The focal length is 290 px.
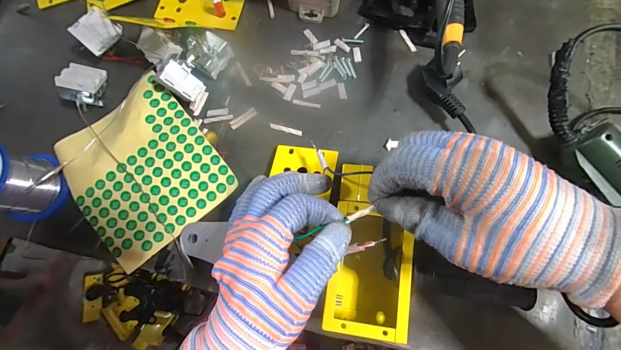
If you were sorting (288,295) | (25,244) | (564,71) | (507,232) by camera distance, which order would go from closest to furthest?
(507,232) → (288,295) → (564,71) → (25,244)

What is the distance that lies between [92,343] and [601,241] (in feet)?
4.233

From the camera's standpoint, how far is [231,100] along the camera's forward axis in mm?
303

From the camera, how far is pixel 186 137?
276 mm

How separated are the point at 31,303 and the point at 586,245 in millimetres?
1456

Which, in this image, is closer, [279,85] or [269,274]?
[269,274]

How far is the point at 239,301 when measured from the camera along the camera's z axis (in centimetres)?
17.0

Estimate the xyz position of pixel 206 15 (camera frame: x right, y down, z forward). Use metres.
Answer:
(-0.115, -0.177, 0.323)

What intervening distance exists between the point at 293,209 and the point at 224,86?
184 millimetres

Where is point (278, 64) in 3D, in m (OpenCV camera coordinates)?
(-0.034, -0.116, 0.307)

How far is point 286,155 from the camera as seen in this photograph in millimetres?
276

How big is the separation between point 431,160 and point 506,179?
0.034 meters

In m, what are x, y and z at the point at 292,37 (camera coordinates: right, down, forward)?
(-0.019, -0.149, 0.314)

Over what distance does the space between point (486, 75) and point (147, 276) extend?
978 millimetres

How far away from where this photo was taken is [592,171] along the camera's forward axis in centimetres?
25.0

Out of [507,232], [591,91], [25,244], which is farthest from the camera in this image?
[25,244]

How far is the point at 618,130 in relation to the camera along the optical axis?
0.245m

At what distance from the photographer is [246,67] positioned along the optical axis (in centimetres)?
30.8

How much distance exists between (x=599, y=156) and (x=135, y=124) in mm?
416

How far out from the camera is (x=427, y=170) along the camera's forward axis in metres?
0.152

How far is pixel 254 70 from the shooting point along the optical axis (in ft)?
1.006

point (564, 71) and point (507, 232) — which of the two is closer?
point (507, 232)

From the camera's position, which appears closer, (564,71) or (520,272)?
(520,272)
